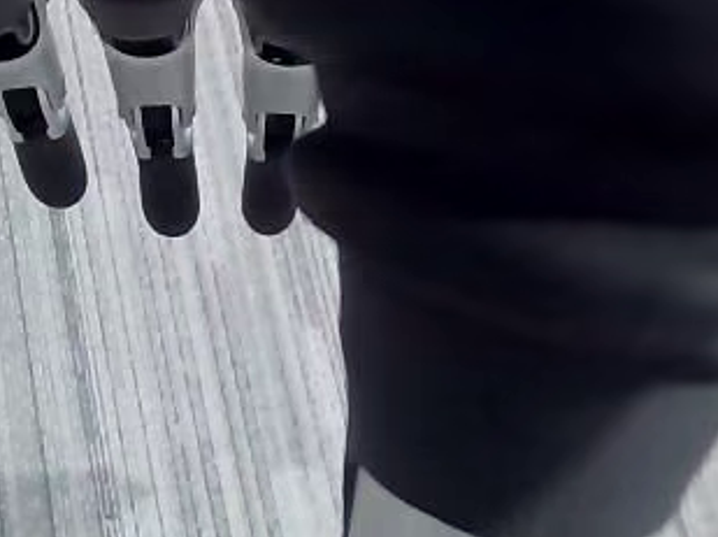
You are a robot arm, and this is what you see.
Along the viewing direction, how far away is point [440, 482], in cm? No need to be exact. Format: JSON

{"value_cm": 7}

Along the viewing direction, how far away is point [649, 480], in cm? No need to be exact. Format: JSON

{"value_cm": 7}

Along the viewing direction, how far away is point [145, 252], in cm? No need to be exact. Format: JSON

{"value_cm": 46}

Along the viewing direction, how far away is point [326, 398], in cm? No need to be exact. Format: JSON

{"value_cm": 48}

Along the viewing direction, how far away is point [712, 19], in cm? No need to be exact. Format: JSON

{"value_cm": 5}

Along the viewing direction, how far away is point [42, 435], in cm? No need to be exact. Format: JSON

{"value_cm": 40}

